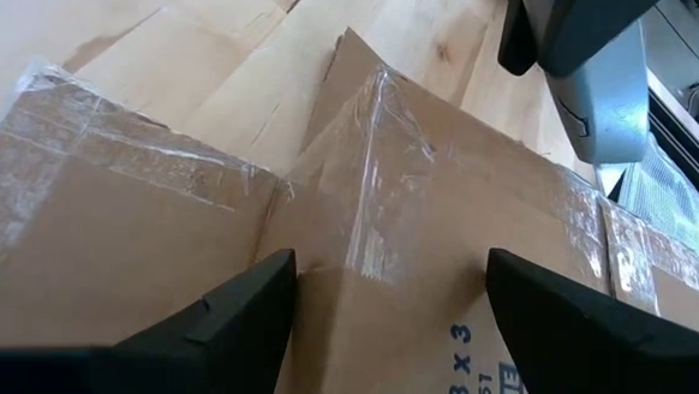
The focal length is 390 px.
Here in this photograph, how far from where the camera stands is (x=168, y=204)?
0.159 m

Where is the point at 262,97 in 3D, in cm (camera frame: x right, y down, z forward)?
(-4.4, -5.1, 20.0)

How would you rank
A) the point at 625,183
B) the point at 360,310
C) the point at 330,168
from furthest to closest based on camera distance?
the point at 625,183 > the point at 330,168 > the point at 360,310

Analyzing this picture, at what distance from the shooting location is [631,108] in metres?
0.136

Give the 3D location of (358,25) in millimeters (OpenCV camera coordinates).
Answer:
(6, -113, 258)

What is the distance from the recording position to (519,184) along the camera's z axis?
124 mm

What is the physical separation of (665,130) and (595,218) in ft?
1.445

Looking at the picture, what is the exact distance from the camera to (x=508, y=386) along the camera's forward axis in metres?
0.098

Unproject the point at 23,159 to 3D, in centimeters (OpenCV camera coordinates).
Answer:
(-11.5, -1.3, 13.9)

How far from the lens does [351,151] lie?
109mm

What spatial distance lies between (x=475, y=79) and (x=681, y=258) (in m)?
0.196

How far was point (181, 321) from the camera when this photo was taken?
65 millimetres

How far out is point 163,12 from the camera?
0.188m

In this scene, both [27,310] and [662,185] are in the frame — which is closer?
[27,310]

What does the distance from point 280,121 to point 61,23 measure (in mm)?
98

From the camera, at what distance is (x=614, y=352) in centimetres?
6.0

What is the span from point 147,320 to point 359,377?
0.096m

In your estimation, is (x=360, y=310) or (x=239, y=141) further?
(x=239, y=141)

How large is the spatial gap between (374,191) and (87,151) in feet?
0.393

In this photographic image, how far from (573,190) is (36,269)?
185 millimetres

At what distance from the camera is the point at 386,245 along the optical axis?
94 millimetres

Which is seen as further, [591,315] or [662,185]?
[662,185]

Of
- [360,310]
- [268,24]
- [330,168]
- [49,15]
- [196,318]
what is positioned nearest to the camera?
[196,318]
